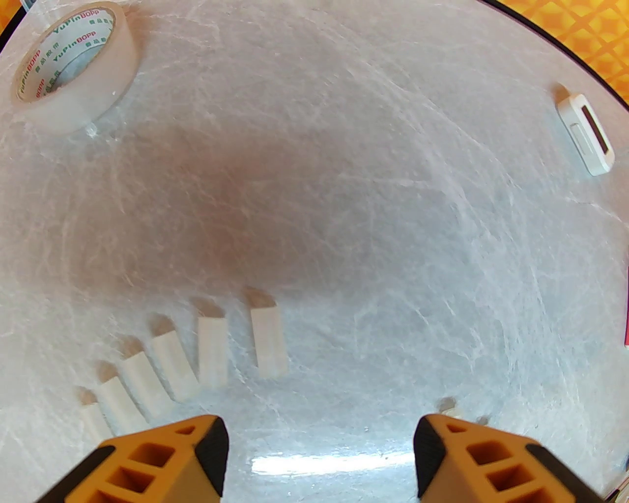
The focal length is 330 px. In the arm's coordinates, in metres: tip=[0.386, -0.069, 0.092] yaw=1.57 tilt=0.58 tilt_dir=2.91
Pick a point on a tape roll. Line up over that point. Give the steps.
Tape roll: at (73, 69)
Spot straight below the gripper: (273, 362)
Offset right in the picture ≈ -0.165 m
Offset up in the picture ≈ 0.201 m
Picture right, in the arm's axes = (cos(yaw), sin(yaw)) = (cos(1.57), sin(1.57)) = (0.001, 1.000)
Picture up, in the arm's axes = (-sin(yaw), cos(yaw)) = (-1.000, 0.001)
Move = offset right × picture right + offset up × picture up = -0.165 × (0.001, 1.000) + 0.201 × (-1.000, 0.001) = (-0.201, -0.165) m
Target = tip + move = (0.386, -0.069) + (-0.201, -0.165) = (0.185, -0.234) m
Distance to move = √((-0.201)² + (-0.165)²) = 0.260 m
Lined up already (within 0.02 m)? 0.260 ≥ 0.02, so no
